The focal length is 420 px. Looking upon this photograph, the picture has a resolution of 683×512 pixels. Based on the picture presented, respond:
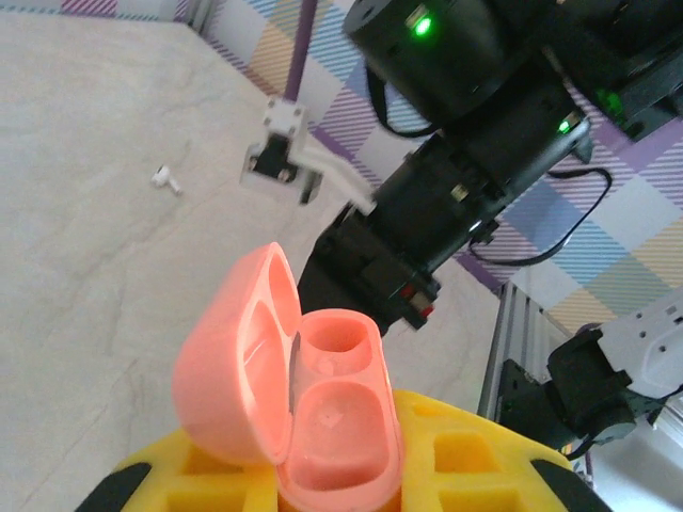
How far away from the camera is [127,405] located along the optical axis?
0.907 ft

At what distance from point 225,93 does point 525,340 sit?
0.587 metres

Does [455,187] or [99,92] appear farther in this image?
[99,92]

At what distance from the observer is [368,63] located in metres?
0.183

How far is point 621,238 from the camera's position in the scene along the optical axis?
0.641 metres

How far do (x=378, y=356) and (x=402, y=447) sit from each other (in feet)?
0.079

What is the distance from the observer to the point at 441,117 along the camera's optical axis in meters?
0.188

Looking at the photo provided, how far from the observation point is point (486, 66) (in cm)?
17.0

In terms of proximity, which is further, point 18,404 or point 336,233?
point 18,404

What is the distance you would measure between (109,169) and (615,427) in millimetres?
528

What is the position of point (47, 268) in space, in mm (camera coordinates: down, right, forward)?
(8, -214, 308)

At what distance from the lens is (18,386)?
0.823ft

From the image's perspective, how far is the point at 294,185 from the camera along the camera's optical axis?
8.87 inches

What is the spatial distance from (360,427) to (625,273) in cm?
74.0

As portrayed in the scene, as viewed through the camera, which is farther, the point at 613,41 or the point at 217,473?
the point at 613,41

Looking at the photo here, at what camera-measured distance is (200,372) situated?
0.180 ft

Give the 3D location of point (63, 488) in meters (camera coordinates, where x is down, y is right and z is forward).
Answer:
(0.129, -0.152, 0.232)
